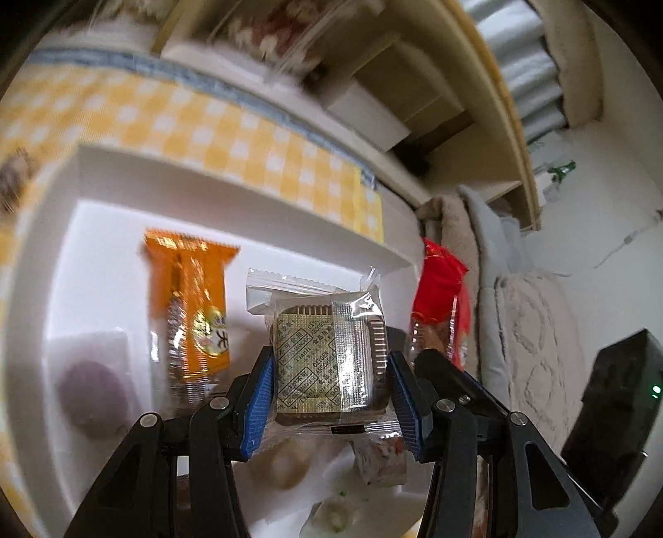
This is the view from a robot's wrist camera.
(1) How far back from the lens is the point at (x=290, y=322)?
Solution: 10.9 cm
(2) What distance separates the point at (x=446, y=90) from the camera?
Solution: 34.3 cm
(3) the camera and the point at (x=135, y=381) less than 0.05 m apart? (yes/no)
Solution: no
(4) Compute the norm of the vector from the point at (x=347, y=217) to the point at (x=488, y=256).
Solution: 30.2 cm
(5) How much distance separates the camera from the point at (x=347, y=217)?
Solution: 26.4 cm
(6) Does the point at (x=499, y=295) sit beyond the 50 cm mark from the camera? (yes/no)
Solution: no
